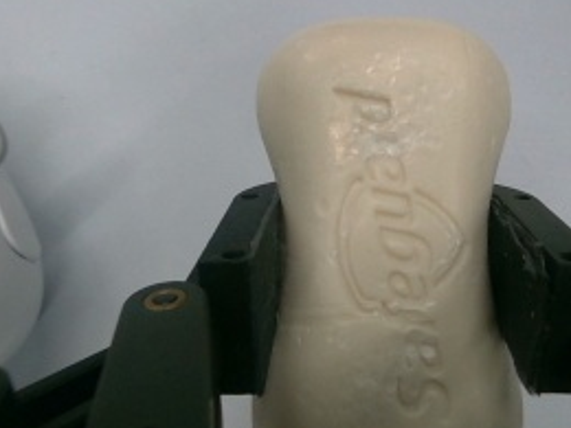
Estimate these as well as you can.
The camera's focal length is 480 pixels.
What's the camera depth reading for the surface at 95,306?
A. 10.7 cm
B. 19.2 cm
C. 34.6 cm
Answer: B
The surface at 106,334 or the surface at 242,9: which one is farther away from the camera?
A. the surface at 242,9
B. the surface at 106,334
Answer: A
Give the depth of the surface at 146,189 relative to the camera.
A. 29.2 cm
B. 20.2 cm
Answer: B
